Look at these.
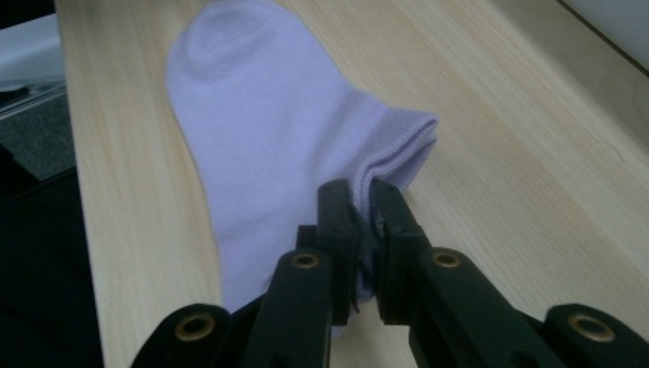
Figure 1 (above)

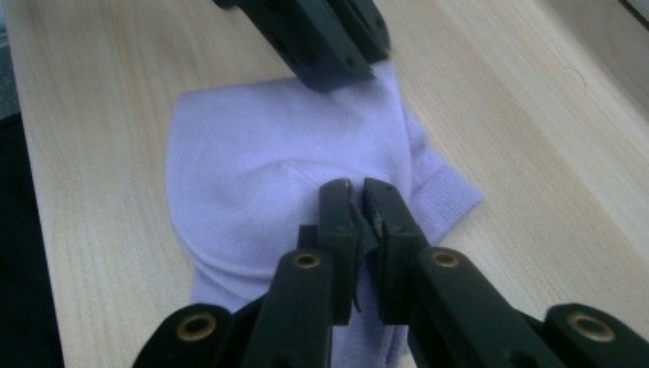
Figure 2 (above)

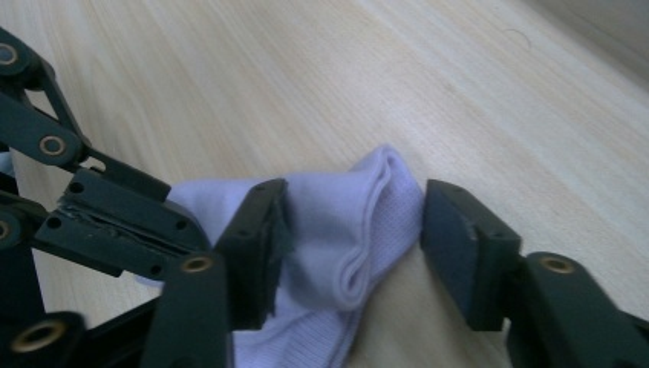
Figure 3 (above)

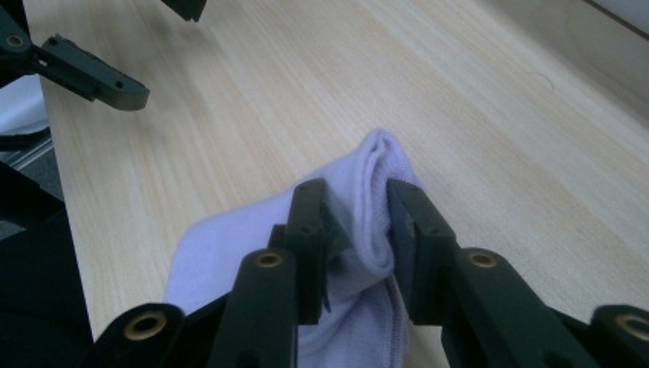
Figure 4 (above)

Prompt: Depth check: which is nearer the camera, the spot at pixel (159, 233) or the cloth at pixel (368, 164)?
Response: The cloth at pixel (368, 164)

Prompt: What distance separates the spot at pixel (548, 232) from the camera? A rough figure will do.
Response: Approx. 12 centimeters

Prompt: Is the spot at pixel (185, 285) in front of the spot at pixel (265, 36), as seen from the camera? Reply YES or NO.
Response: YES

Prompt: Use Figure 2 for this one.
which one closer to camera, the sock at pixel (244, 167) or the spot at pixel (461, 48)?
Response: The sock at pixel (244, 167)

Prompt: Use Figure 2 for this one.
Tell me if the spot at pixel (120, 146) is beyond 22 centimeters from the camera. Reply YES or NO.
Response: NO

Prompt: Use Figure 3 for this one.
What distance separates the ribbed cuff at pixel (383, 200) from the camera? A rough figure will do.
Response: Approx. 9 centimeters

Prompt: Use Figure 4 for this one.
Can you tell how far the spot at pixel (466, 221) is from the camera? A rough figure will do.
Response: Approx. 13 centimeters

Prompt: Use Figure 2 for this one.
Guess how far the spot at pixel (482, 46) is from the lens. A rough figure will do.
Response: Approx. 15 centimeters

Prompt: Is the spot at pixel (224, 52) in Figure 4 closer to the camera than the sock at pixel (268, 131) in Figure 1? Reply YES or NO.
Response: NO

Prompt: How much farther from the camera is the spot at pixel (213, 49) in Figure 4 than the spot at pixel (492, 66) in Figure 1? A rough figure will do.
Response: 3 centimeters

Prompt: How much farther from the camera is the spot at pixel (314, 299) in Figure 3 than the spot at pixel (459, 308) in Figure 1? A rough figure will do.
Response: 3 centimeters

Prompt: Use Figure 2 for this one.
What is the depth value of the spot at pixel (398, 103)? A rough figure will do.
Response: Approx. 11 centimeters

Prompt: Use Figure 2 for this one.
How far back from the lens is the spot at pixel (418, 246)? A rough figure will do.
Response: Approx. 7 centimeters

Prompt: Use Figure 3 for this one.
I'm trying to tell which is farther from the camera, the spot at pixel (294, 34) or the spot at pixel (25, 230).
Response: The spot at pixel (294, 34)

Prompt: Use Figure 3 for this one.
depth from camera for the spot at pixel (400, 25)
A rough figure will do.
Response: Approx. 14 centimeters

